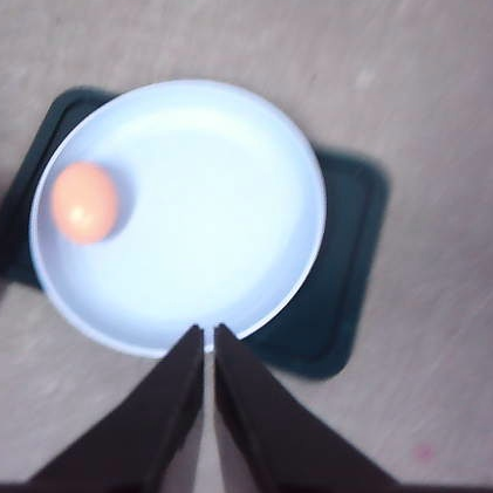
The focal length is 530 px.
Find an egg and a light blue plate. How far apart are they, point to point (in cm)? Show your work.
Egg: pixel (83, 193), depth ~ 34.7 cm
Light blue plate: pixel (213, 242), depth ~ 36.9 cm
Gap across the image ~ 9.2 cm
Depth gap = 36.9 - 34.7 = 2.2 cm
Straight-line distance = sqrt(gap across the image**2 + depth gap**2) = sqrt(9.2**2 + 2.2**2) = 9.5 cm
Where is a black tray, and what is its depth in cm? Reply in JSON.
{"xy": [307, 340], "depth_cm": 34.5}
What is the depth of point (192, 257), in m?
0.366
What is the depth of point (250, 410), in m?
0.083
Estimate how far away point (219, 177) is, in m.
0.384
